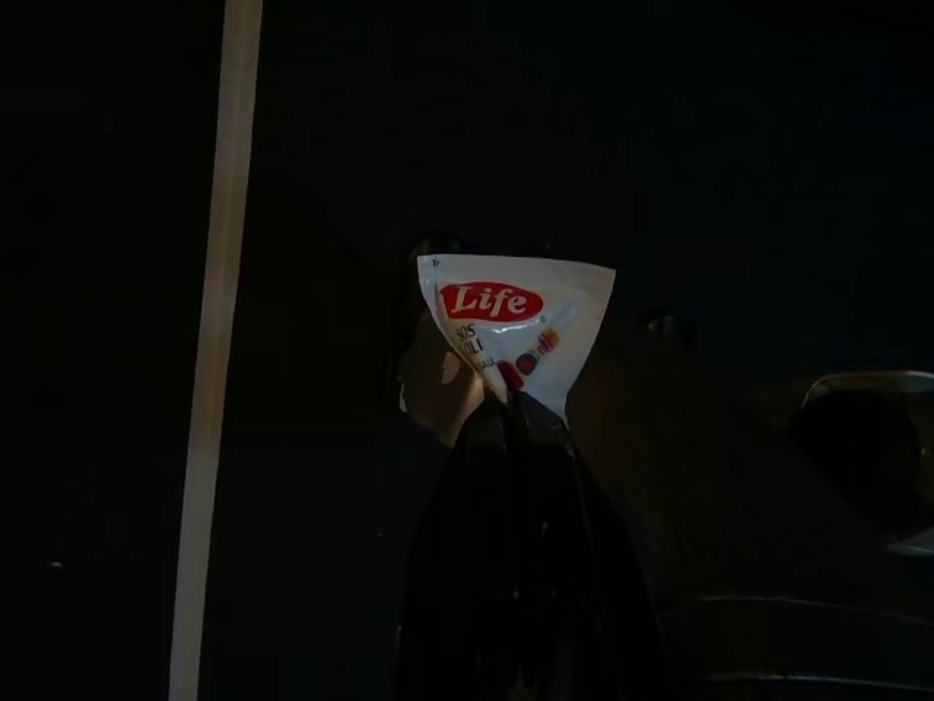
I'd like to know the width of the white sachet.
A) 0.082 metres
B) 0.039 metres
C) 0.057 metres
B) 0.039 metres

